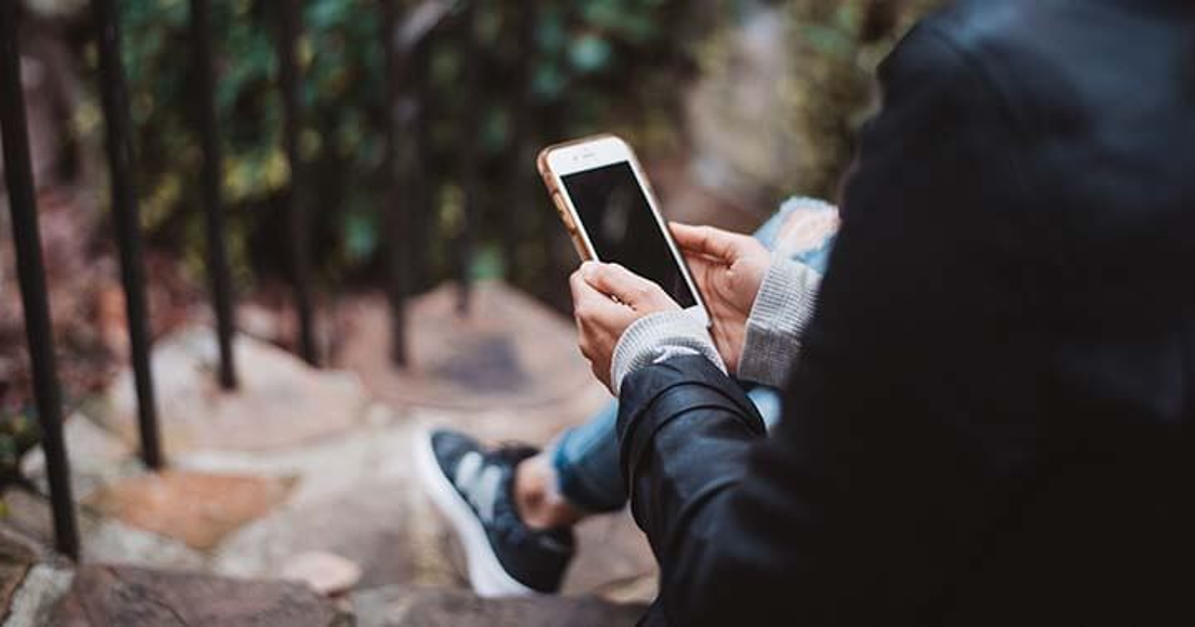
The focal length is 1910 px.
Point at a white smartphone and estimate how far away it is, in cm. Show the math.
Position in the image: (616, 214)
Endpoints: (558, 145), (707, 324)
Apparent span = √((707 − 558)² + (324 − 145)²) = 233 px
Real span ≈ 14.3 cm
Depth = focal length × real span / apparent span = 1910 × 14.3 / 233 = 117.2 cm
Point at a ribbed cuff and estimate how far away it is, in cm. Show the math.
Position in the image: (779, 322)
Endpoints: (757, 382), (799, 264)
Apparent span = √((799 − 757)² + (382 − 264)²) = 125 px
Real span ≈ 7.4 cm
Depth = focal length × real span / apparent span = 1910 × 7.4 / 125 = 113.1 cm
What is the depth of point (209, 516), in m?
1.476
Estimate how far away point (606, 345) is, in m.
1.077
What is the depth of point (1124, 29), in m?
0.884
